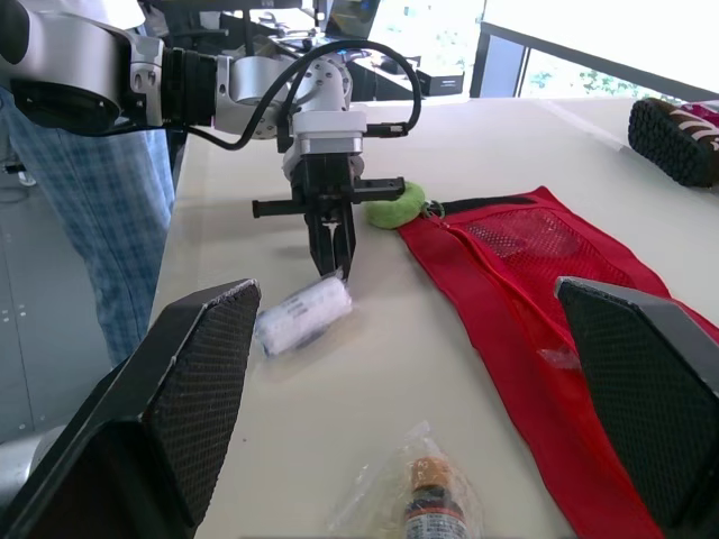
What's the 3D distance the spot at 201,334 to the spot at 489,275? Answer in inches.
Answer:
Approximately 11.4 inches.
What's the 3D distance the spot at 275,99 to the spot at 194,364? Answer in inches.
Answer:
Approximately 12.5 inches.
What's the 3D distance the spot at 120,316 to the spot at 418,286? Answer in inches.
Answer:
Approximately 27.9 inches.
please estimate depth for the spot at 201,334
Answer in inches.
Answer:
Approximately 2.8 inches.
